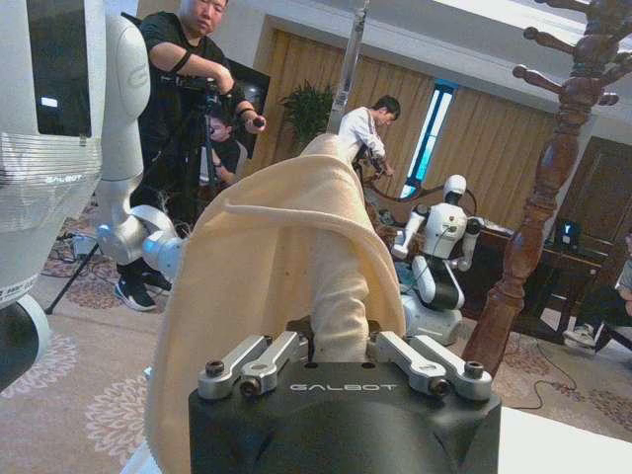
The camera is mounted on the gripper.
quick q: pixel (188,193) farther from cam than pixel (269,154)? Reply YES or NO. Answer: NO
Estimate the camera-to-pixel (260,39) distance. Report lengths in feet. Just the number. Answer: 14.2
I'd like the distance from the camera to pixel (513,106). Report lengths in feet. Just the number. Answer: 16.2
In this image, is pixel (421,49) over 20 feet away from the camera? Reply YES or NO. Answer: NO
